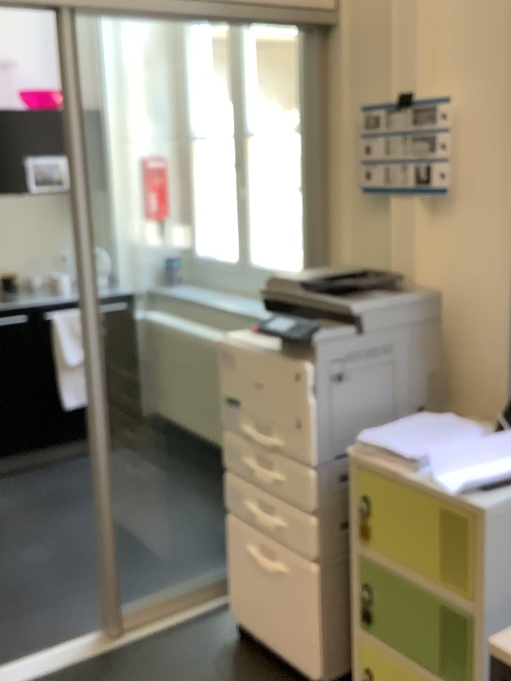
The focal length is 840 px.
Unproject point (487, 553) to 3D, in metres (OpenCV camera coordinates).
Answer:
(0.54, 0.50, 1.97)

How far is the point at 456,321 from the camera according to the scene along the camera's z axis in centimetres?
273

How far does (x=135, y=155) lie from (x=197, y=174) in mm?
406

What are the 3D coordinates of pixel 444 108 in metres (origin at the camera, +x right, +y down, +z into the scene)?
(0.59, -0.73, 2.60)

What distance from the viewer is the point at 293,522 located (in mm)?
2525

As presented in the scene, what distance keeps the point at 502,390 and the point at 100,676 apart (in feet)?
5.07

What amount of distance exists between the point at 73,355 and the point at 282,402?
7.74 ft

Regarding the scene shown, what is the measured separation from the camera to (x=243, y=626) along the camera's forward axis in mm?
2810

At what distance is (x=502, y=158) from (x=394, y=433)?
877 mm

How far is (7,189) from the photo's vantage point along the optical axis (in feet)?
14.4

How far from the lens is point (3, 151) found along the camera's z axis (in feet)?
14.3

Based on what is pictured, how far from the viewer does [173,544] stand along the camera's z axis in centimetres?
355

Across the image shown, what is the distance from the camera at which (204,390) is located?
4649mm

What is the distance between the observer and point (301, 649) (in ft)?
8.53

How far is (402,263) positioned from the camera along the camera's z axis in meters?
2.83

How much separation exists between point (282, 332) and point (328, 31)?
1.20m

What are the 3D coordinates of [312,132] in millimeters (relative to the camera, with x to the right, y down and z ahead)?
(215, -778, 3105)
